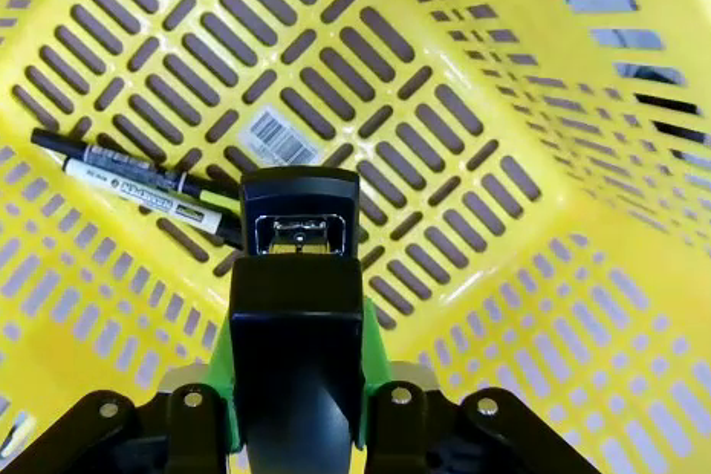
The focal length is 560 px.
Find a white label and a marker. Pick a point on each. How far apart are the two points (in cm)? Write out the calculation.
White label: at (271, 136), depth ≈ 27.5 cm
Marker: at (220, 224), depth ≈ 28.0 cm
Gap in the image plane ≈ 5.1 cm
Depth gap = 28.0 − 27.5 = 0.5 cm
Total distance = √(gap in the image plane² + depth gap²) = √(5.1² + 0.5²) = 5.1 cm
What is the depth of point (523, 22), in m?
0.17
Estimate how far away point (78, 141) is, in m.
0.27
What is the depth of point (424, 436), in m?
0.09
